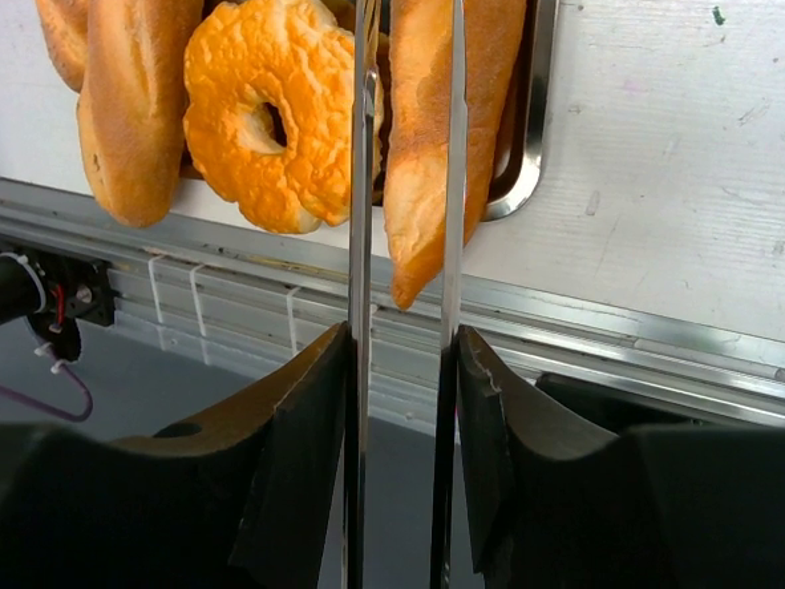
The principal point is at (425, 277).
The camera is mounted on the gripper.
Can you work out the 3D position of the doughnut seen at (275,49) relative to the camera? Please use x forward, y right, z up and give the numbers in metres.
(0.284, -0.082, 0.125)

